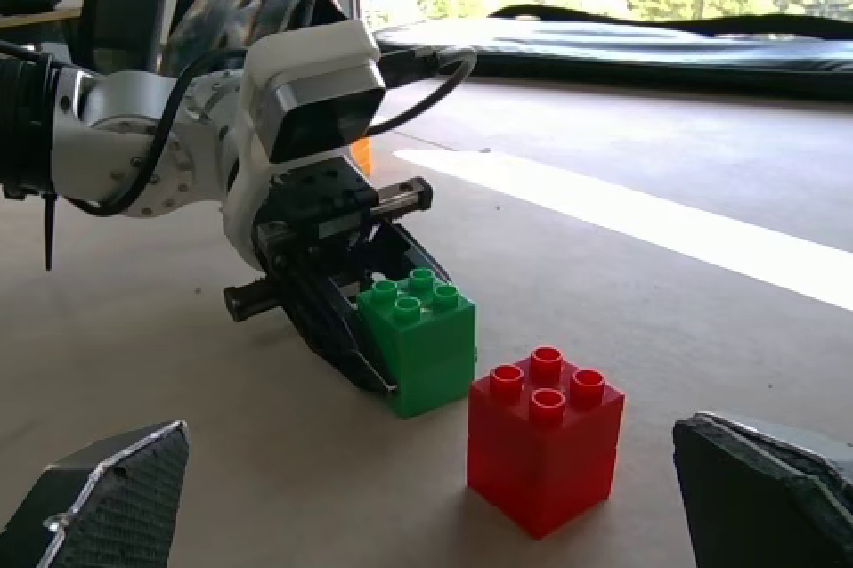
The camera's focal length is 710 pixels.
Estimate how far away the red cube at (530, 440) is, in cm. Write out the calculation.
Physical span ≈ 4.3 cm
Edge pixels: (469, 431), (617, 453)
Apparent span = √((617 − 469)² + (453 − 431)²) = 150 px
Distance from the camera = focal length × physical span ÷ apparent span = 710 × 4.3 ÷ 150 = 20.4 cm
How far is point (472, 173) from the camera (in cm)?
47.7
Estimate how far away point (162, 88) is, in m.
0.334
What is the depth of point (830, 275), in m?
0.317
